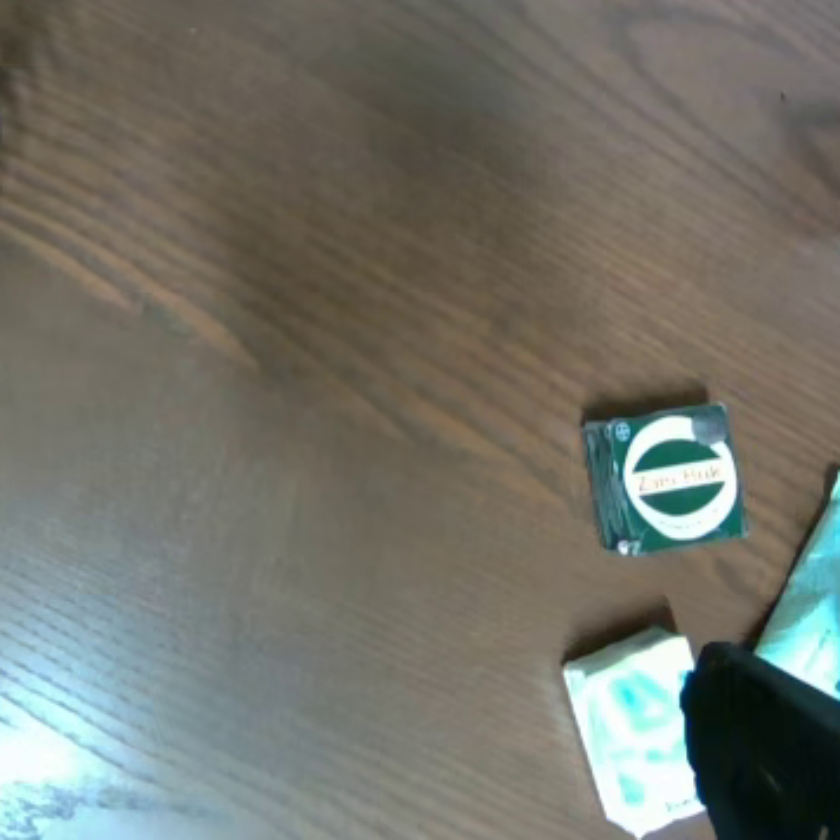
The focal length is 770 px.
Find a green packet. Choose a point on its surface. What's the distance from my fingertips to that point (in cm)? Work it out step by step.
Where the fingertips would meet: at (301, 688), depth: about 9.5 cm
Green packet: at (668, 494), depth: about 34.3 cm
Ahead = object depth - fingertip depth = 34.3 - 9.5 = 24.8 cm
Right of the fingertips: about 16.3 cm
Down from the fingertips: about 0.1 cm
Distance = sqrt(ahead^2 + right^2 + down^2) = sqrt(24.8^2 + 16.3^2 + 0.1^2) = 29.7 cm
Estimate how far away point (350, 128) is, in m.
0.366
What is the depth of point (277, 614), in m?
0.337
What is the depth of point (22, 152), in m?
0.340
